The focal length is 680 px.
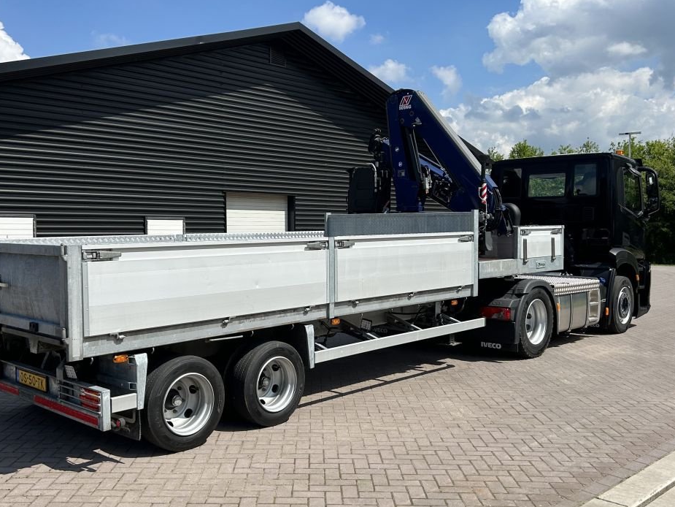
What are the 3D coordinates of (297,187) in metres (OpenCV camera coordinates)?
(-1.18, -1.93, 19.80)

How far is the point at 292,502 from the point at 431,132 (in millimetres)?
6801

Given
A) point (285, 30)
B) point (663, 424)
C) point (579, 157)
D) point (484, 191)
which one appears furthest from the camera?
point (285, 30)

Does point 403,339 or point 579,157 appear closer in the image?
point 403,339

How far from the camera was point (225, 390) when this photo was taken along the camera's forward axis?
19.3 feet

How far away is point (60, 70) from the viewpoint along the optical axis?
14.9m

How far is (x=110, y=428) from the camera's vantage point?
15.8 feet

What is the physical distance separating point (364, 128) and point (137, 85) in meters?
7.73

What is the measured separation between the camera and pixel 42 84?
1478 cm

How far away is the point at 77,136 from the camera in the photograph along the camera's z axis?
1541cm

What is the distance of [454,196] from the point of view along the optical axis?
10.0m

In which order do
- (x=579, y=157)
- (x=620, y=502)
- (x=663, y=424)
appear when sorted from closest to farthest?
(x=620, y=502) → (x=663, y=424) → (x=579, y=157)

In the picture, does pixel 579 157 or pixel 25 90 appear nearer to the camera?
pixel 579 157

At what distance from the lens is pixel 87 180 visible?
15.7 metres

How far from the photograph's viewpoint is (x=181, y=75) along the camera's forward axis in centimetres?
1712

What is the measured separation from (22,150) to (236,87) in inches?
235

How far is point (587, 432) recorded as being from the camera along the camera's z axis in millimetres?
6156

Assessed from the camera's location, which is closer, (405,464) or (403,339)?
(405,464)

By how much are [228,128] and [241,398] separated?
43.6ft

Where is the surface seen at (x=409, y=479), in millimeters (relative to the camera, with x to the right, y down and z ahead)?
(520, 1633, 4931)

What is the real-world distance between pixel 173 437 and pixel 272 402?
116cm

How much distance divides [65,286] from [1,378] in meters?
1.82

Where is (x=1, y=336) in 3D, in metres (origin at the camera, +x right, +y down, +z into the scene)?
(-2.92, 0.72, 5.79)
